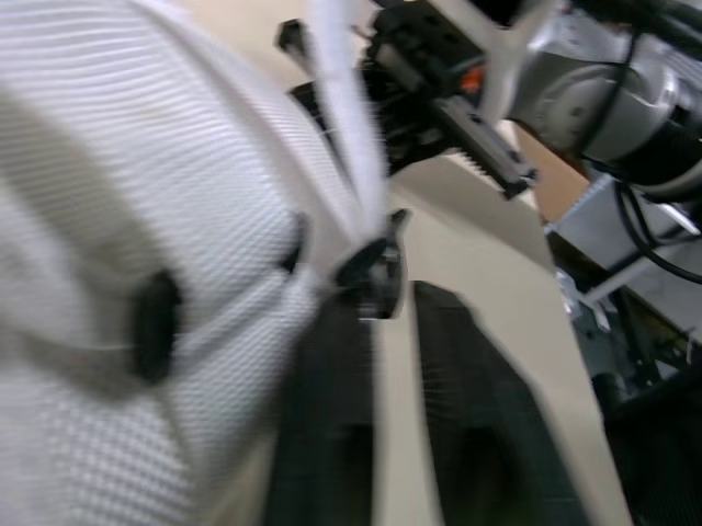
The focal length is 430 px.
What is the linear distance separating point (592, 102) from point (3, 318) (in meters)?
0.245

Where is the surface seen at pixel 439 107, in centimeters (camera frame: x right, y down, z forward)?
(3.0, -5.5, 15.0)

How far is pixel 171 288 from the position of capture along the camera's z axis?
61 millimetres

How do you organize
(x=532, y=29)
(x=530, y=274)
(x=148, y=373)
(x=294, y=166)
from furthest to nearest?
(x=530, y=274) → (x=532, y=29) → (x=294, y=166) → (x=148, y=373)

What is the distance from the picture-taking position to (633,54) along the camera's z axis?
0.202 meters

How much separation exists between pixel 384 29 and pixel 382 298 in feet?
0.343

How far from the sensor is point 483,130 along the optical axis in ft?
0.489

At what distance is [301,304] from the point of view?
81 mm

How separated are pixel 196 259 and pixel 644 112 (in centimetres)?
24.1

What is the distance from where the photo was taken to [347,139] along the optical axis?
0.300 ft

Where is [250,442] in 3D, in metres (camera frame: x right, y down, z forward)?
(-0.017, 0.030, 0.072)

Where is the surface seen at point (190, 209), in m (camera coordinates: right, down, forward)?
(-0.024, -0.008, 0.063)

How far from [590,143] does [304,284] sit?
0.695ft

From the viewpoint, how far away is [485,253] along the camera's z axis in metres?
0.234

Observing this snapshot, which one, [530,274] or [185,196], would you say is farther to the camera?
[530,274]

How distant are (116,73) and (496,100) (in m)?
0.145

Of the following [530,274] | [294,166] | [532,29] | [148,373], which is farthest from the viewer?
[530,274]

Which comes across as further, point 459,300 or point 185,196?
point 459,300

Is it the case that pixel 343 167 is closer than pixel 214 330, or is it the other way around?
pixel 214 330

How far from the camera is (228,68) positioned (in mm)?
76

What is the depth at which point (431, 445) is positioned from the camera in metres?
0.068

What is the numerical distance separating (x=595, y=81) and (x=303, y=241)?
19.8 cm

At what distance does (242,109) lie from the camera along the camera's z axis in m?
0.076
